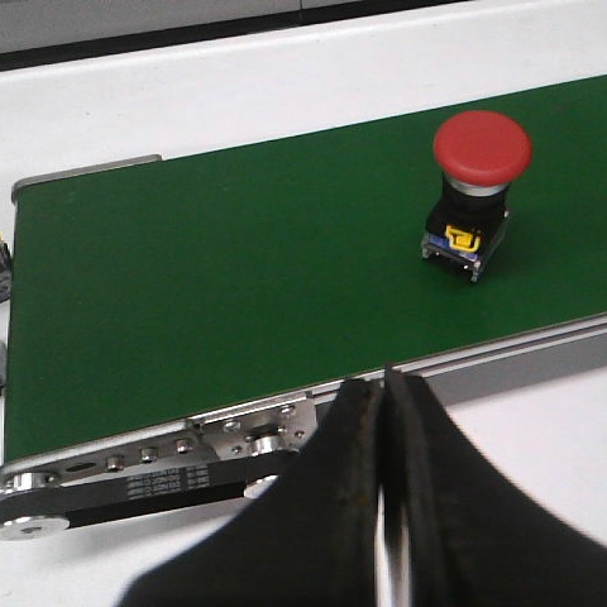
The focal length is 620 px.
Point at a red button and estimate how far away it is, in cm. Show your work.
Position in the image: (483, 148)
Opposite edges: (434, 148), (530, 148)
Apparent size = 530 - 434 = 96 px
Actual size ≈ 3.5 cm
Depth = focal length · actual size / apparent size = 620 · 3.5 / 96 = 22.6 cm
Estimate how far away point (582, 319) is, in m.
0.291
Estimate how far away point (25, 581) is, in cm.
29.5
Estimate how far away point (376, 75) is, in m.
0.479
